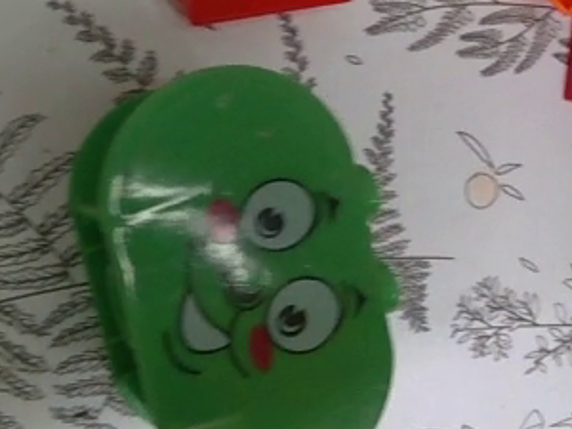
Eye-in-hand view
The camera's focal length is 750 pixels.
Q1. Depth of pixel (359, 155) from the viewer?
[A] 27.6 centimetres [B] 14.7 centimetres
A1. [B] 14.7 centimetres

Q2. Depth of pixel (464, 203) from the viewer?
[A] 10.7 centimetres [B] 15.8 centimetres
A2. [B] 15.8 centimetres

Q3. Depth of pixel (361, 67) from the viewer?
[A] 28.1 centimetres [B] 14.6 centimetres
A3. [B] 14.6 centimetres

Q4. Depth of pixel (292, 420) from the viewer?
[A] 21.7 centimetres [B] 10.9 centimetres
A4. [B] 10.9 centimetres

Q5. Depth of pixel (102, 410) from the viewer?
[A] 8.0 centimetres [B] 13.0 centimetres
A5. [B] 13.0 centimetres

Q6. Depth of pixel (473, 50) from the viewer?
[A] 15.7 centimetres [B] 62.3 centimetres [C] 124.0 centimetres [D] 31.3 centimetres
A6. [A] 15.7 centimetres

